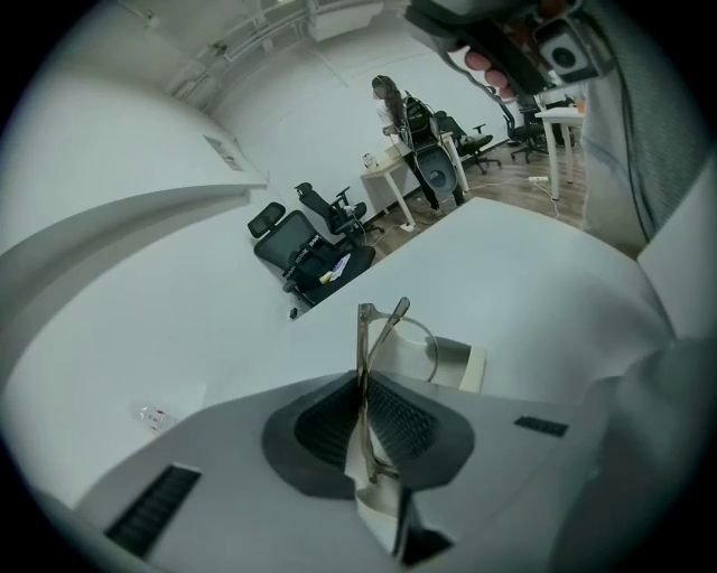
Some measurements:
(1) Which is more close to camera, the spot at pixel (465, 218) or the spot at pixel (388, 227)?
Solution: It looks like the spot at pixel (465, 218) is nearer.
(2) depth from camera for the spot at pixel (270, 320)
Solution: Its depth is about 101 cm.
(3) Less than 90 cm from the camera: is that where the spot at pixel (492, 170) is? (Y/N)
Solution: N
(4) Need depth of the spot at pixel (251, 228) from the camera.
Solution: It's about 124 cm away.
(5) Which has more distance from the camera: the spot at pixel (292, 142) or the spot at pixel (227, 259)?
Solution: The spot at pixel (292, 142), by depth.
